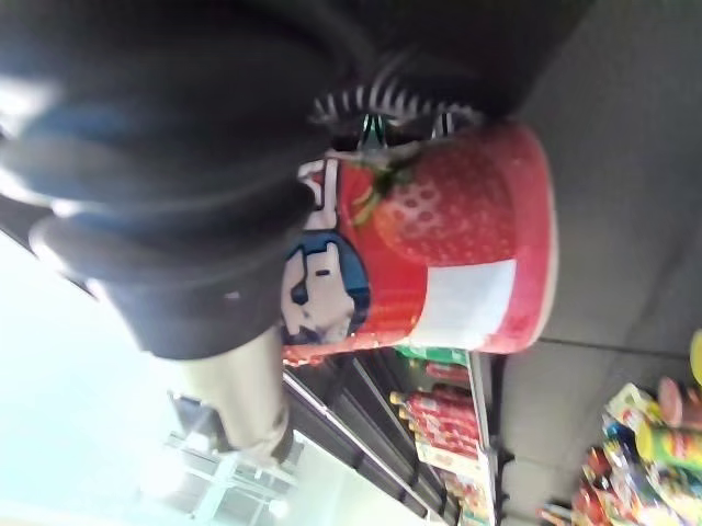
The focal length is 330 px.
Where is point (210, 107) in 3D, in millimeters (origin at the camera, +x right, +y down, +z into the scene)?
(-25, -32, 64)

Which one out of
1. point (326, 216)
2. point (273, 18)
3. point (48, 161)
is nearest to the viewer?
point (48, 161)

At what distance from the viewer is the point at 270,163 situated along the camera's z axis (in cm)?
7.4

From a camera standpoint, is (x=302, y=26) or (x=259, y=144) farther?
(x=302, y=26)

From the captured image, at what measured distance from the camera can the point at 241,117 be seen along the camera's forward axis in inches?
2.70

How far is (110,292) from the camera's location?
3.14 inches

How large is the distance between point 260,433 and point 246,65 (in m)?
0.11

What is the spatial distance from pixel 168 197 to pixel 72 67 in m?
0.02

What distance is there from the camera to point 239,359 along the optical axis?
0.316 feet

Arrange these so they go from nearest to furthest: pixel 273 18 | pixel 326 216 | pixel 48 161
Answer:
pixel 48 161, pixel 273 18, pixel 326 216

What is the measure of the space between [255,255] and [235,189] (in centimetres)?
1.6

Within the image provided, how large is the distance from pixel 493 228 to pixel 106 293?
14.3 centimetres

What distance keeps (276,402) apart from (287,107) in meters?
0.09

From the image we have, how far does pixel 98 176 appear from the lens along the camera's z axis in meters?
0.06

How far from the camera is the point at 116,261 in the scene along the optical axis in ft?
0.24

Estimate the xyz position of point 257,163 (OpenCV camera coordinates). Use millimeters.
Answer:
(-18, -24, 71)

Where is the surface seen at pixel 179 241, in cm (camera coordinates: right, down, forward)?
(-3.6, -0.8, 7.3)

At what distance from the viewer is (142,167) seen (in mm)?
62

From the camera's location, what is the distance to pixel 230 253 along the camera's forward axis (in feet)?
0.25

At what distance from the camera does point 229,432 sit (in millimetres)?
110

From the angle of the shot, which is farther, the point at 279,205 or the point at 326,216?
the point at 326,216

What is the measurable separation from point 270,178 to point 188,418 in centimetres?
8.0
